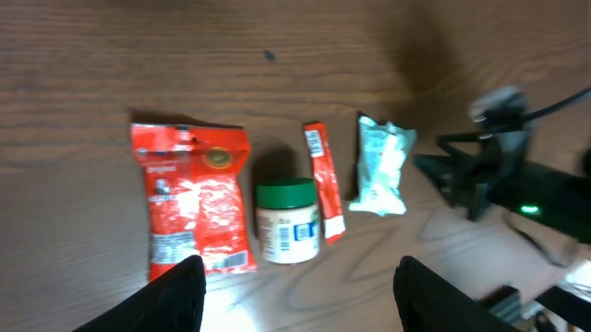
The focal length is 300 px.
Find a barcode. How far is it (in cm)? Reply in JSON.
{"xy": [312, 136], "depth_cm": 37.6}
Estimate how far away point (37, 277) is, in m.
0.27
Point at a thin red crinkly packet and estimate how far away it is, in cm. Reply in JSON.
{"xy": [191, 157], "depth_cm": 29.6}
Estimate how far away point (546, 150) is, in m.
0.62
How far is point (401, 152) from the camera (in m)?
0.43
